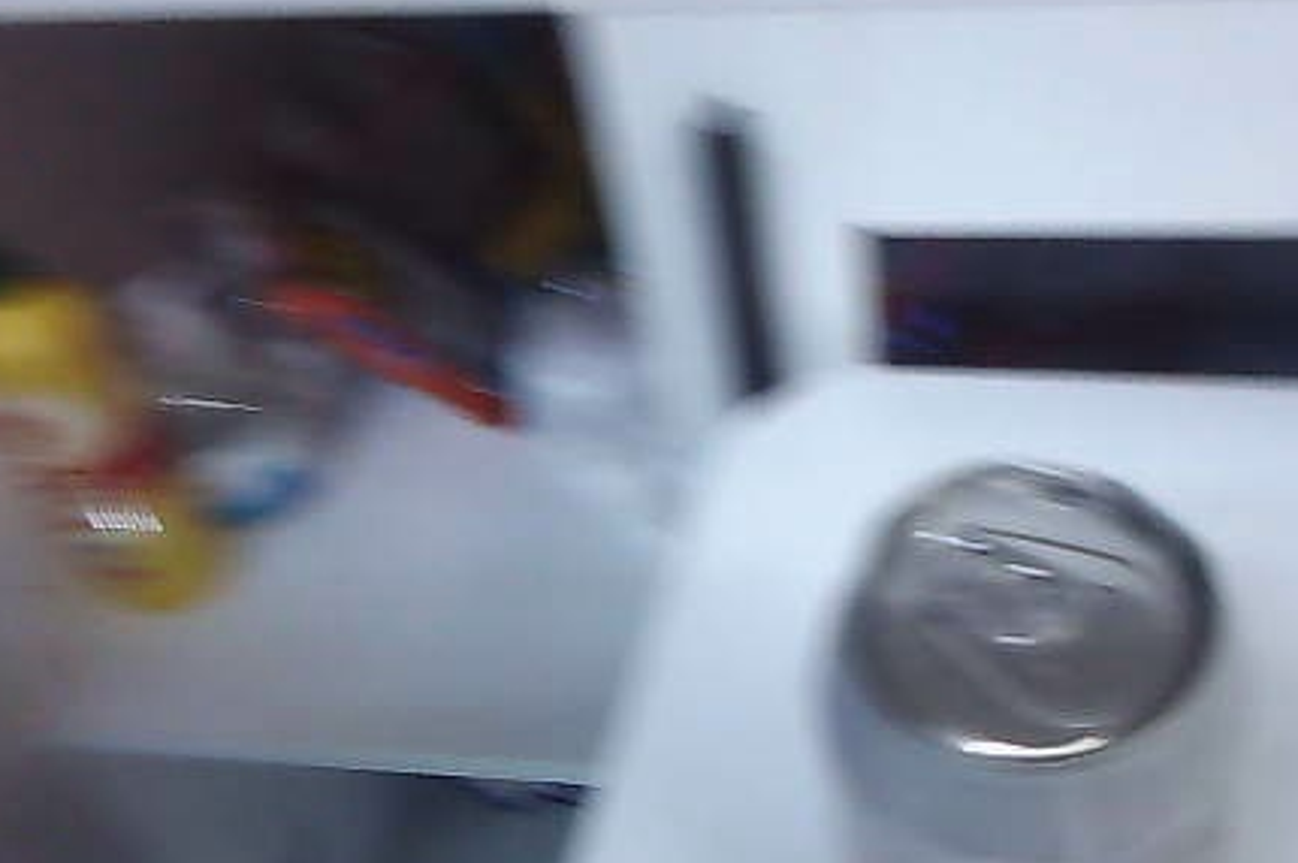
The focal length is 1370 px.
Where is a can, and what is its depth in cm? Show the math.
Position in the image: (1024, 698)
Edge pixels: (846, 783), (1221, 783)
Span in the image = 1221 - 846 = 375 px
Real span: about 5.1 cm
Depth = focal length * real span / span in the image = 1370 * 5.1 / 375 = 18.6 cm
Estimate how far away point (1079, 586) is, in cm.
19.5
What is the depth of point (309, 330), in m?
0.827
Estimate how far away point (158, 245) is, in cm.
81.4
